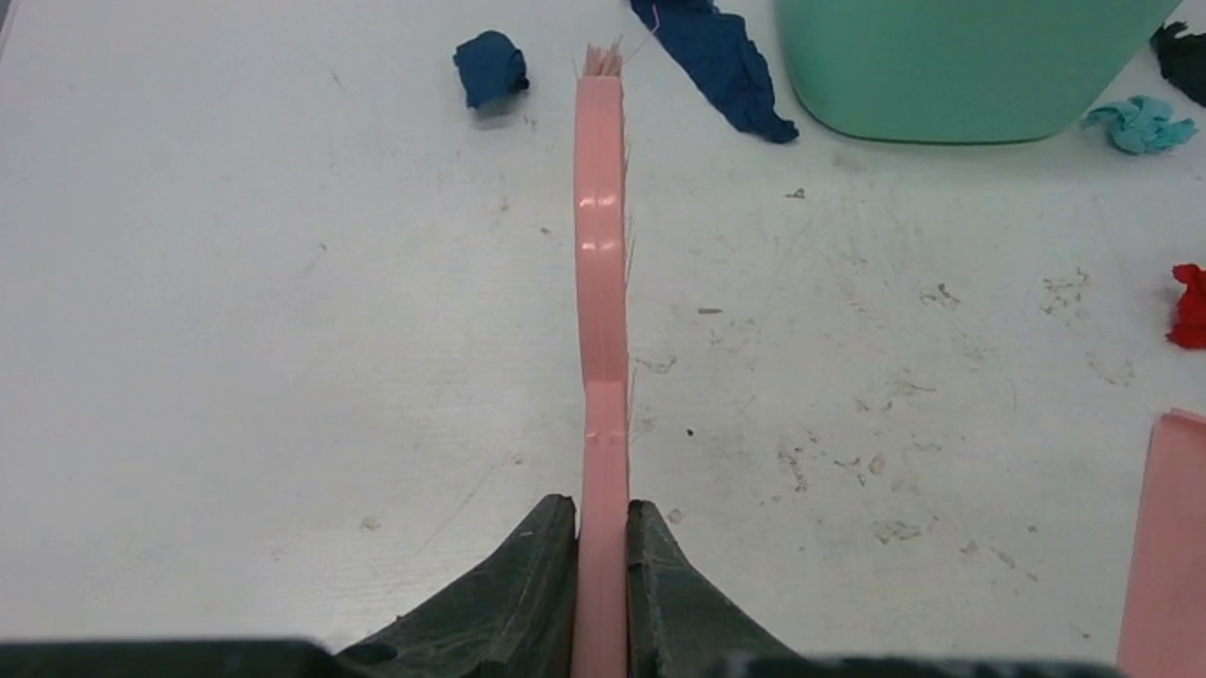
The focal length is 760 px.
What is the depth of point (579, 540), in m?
0.125
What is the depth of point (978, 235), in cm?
41.4
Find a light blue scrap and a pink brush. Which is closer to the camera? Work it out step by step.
Light blue scrap: pixel (1142, 123), depth ≈ 42.6 cm
Pink brush: pixel (600, 312), depth ≈ 13.1 cm
Depths: 13.1 < 42.6
Closer to the camera: pink brush
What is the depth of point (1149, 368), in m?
0.386
